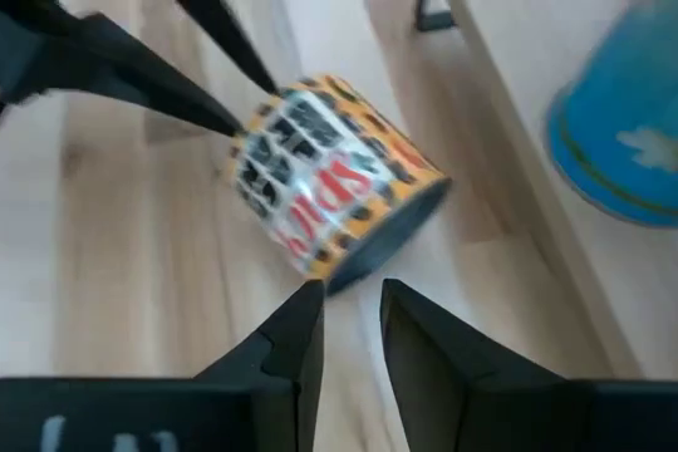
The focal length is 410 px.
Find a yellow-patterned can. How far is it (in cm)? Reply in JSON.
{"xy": [337, 181], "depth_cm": 12.5}
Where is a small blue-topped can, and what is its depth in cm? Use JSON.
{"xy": [629, 127], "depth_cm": 11.1}
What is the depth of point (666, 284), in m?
0.125
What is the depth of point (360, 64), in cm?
21.8
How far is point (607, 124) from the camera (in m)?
0.117
